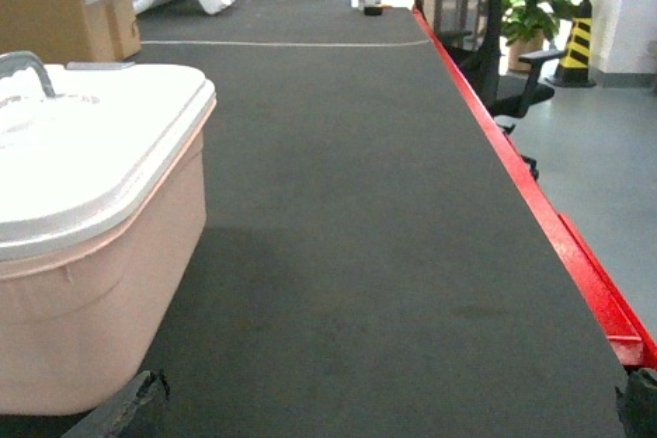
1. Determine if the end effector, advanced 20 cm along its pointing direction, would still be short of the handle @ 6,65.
Yes.
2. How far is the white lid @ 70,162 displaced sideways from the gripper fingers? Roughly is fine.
17 cm left.
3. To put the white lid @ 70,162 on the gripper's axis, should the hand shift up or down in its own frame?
Down.
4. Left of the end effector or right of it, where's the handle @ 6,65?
Left.
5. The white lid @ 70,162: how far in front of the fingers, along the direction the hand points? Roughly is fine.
Roughly 23 cm.
